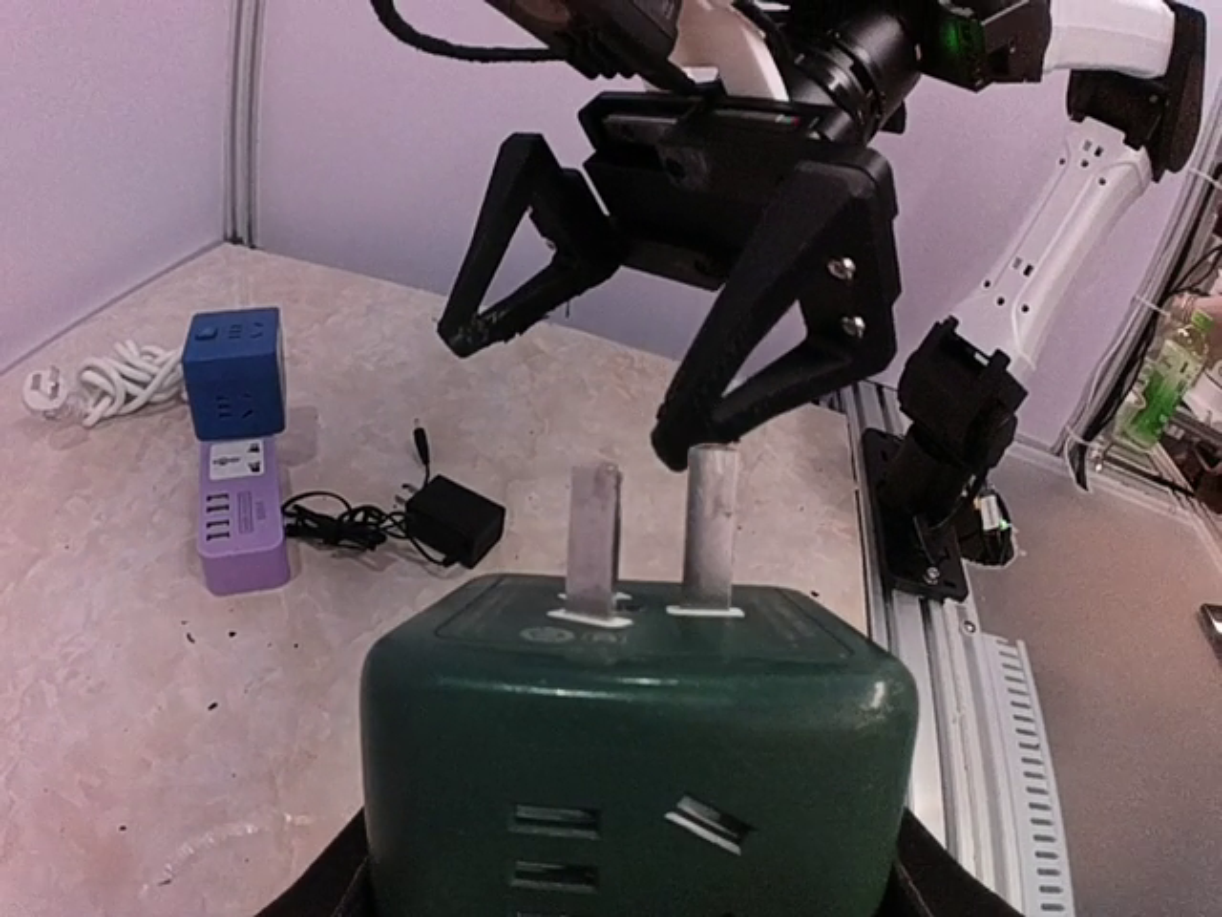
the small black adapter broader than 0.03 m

yes

